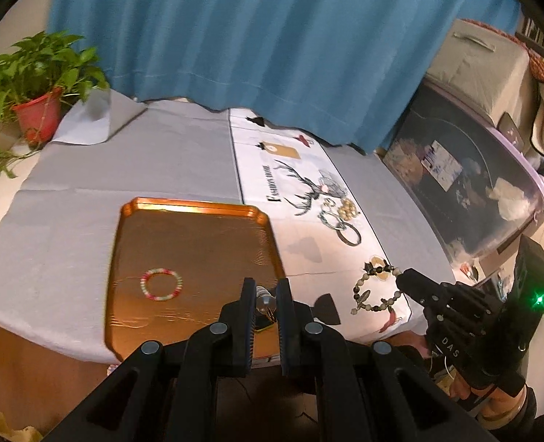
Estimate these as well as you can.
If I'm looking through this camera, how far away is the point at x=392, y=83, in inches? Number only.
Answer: 23.9
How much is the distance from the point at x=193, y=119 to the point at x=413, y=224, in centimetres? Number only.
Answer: 75.0
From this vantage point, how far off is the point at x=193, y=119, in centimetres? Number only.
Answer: 57.4
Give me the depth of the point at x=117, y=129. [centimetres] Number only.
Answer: 43.0
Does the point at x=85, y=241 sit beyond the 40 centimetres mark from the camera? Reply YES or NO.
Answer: NO.
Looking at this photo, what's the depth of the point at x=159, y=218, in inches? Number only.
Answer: 13.0
